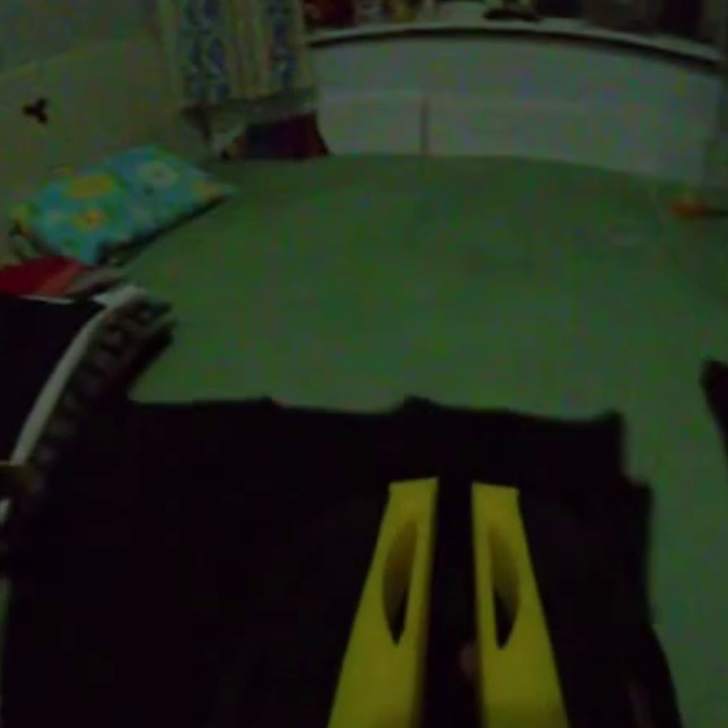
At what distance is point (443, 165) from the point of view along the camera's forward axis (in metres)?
1.50

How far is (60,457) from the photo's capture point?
510 millimetres

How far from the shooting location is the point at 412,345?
608mm

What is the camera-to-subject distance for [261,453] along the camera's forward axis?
494mm

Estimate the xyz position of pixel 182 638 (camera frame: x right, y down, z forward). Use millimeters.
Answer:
(-166, 216, 338)

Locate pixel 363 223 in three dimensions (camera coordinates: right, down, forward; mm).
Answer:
(-9, -313, 1053)

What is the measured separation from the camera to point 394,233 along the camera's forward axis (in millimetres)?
974

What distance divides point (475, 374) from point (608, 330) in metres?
0.22

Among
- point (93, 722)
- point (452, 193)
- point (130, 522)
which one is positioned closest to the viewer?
point (93, 722)

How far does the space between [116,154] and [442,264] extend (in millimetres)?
1189

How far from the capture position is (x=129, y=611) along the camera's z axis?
1.211 feet

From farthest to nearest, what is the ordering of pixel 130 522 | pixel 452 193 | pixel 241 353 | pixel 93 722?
pixel 452 193 → pixel 241 353 → pixel 130 522 → pixel 93 722

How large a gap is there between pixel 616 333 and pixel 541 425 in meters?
0.24

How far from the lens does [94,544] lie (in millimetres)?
438

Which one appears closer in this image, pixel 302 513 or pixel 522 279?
pixel 302 513

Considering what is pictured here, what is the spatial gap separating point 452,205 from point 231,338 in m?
0.66

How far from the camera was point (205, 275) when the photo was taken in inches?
37.44

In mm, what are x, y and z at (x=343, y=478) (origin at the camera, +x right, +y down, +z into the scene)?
(-21, 107, 440)

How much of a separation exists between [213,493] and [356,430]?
16.3 cm

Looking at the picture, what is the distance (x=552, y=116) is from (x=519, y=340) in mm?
1319

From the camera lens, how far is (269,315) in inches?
29.26

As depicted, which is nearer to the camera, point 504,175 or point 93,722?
point 93,722

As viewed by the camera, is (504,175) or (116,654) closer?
(116,654)
